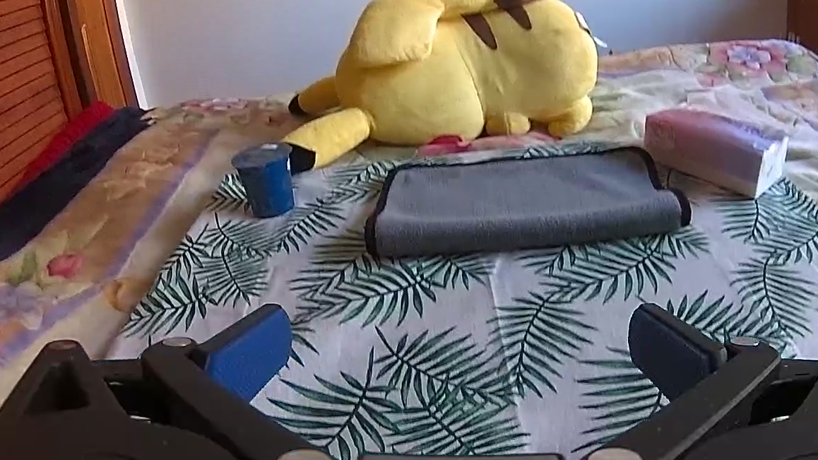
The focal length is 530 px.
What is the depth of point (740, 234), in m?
0.449
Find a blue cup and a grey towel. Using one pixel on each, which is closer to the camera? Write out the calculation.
Blue cup: at (264, 167), depth: about 52.7 cm
Grey towel: at (527, 215), depth: about 46.9 cm
Depths: 46.9 < 52.7
Answer: grey towel
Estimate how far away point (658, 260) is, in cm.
42.7
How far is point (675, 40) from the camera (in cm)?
176.2
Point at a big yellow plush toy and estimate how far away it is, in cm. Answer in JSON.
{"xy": [432, 62], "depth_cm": 71.4}
